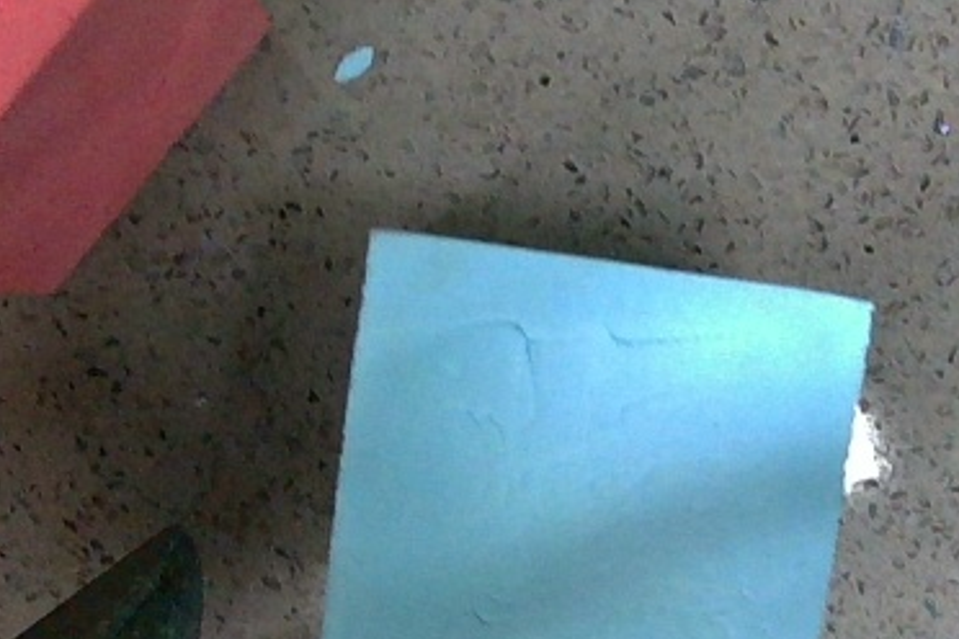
Input: By how much should the gripper move forward to bring its tips level with the block near (591, 498)? (in meters)
Output: 0.019 m.
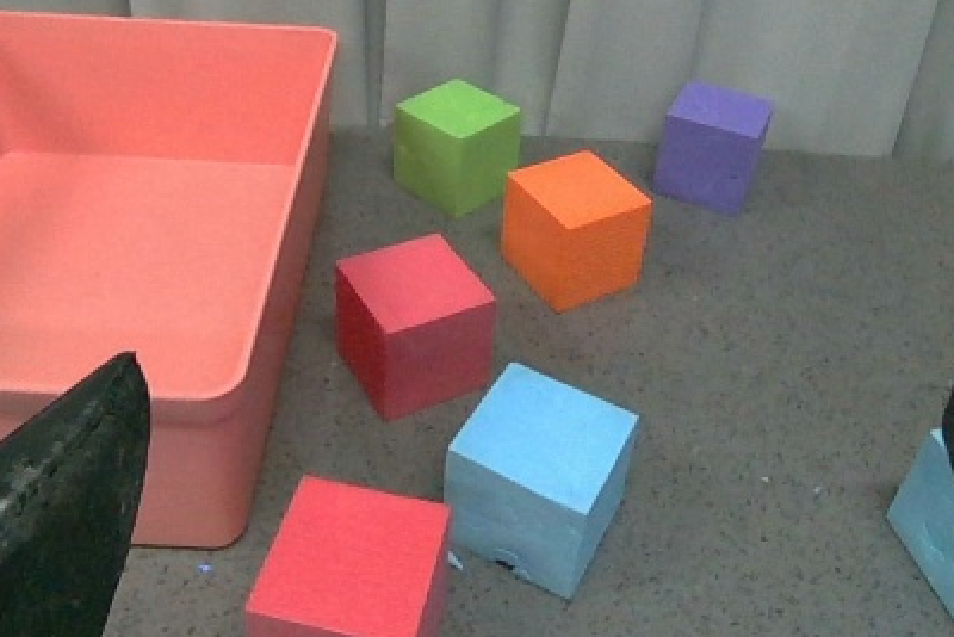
Input: By how much should the gripper move forward to bring its tips level with the block near (349, 595)? (in meters)
Output: 0.138 m.
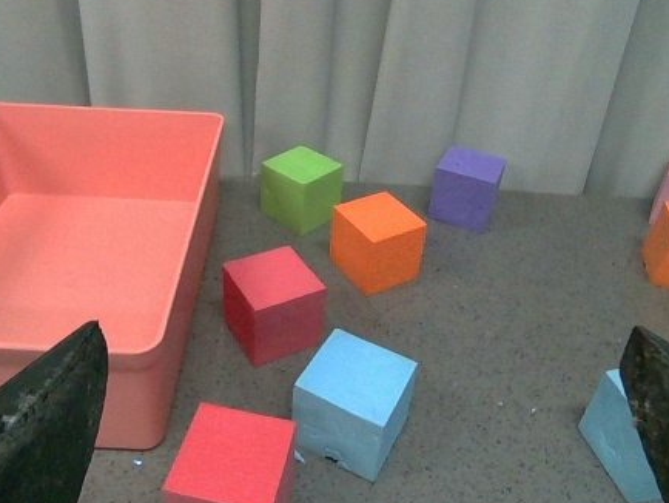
Input: By how much should the gripper move forward to bring its tips level with the block near (230, 479)? (in meters)
Output: 0.138 m.
